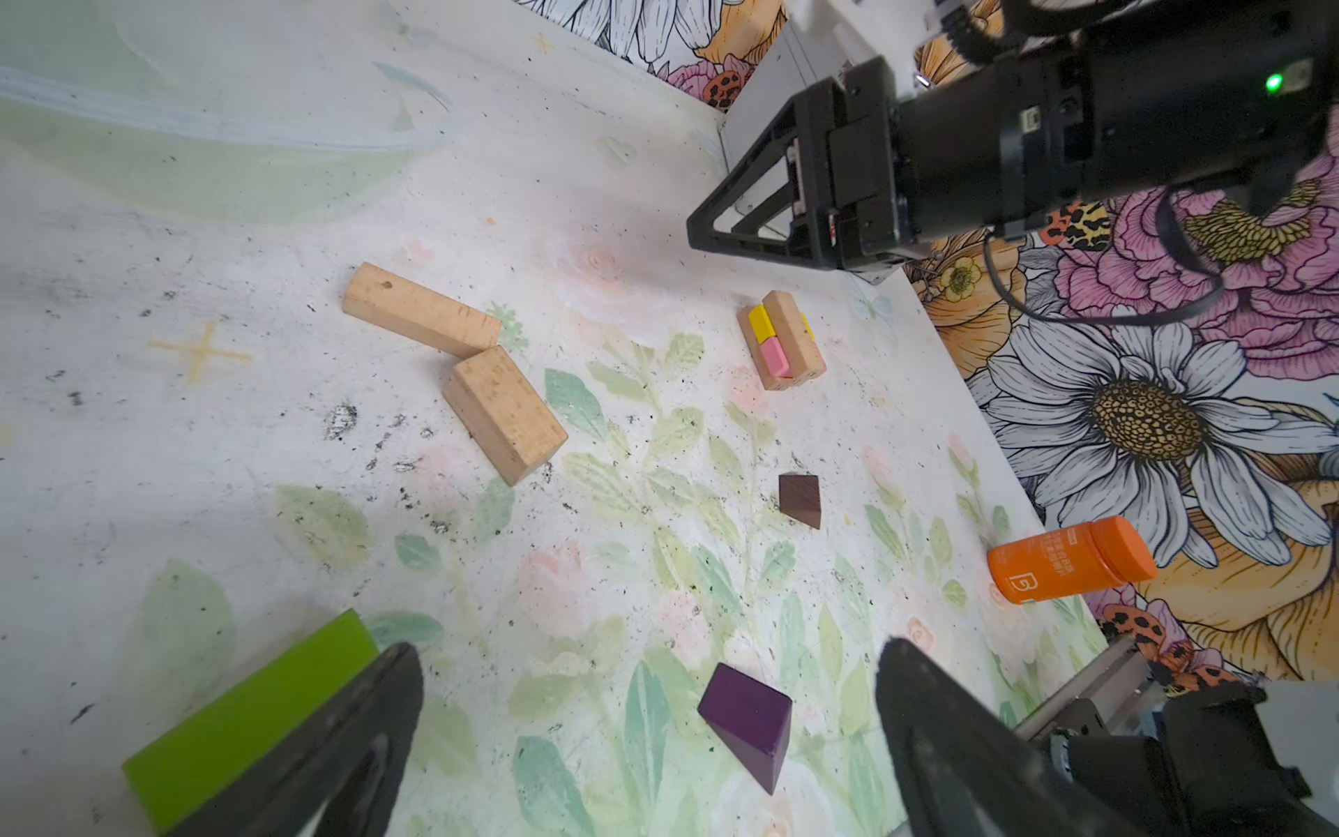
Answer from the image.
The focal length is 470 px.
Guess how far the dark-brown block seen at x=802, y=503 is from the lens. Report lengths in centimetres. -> 34.7 centimetres
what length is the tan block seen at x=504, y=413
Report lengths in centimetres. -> 6.2 centimetres
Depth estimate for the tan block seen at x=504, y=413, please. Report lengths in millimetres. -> 234 millimetres
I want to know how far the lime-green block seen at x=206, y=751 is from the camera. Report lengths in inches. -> 5.3 inches
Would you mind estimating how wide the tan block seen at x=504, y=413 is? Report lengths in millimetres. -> 39 millimetres
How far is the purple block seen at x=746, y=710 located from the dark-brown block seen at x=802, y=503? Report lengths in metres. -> 0.144 metres
